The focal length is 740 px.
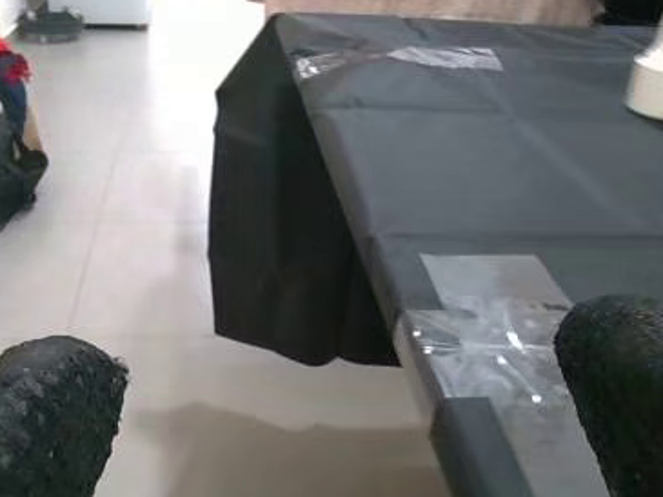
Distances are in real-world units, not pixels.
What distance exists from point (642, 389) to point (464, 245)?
0.881ft

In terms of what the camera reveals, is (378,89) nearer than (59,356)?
No

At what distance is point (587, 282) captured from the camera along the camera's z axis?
327 mm

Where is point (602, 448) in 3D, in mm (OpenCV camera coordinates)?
(33, 25, 92)

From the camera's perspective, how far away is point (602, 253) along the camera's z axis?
35.4 centimetres

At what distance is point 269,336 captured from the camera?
0.994 m

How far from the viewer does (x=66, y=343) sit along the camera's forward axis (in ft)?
0.309

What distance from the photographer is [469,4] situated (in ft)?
4.387

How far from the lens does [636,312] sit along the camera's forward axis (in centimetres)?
9.4

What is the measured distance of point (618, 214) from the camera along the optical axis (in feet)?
1.300

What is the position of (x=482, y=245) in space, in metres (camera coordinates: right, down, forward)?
(0.070, 0.000, 0.352)

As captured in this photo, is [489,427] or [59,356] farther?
[489,427]

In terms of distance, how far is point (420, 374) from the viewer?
0.877 ft

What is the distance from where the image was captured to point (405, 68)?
0.631 meters

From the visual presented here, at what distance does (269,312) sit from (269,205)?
6.15 inches

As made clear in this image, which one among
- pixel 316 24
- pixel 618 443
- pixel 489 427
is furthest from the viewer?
pixel 316 24

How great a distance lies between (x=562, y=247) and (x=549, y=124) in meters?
0.191

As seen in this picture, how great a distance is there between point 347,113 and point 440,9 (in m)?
0.888

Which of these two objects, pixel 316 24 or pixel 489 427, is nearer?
pixel 489 427

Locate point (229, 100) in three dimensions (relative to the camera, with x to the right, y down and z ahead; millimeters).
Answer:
(-121, -174, 893)

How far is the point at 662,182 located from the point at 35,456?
1.423ft

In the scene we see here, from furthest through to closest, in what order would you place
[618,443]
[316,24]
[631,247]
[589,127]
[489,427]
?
[316,24] → [589,127] → [631,247] → [489,427] → [618,443]

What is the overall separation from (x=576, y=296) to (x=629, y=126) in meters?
0.267
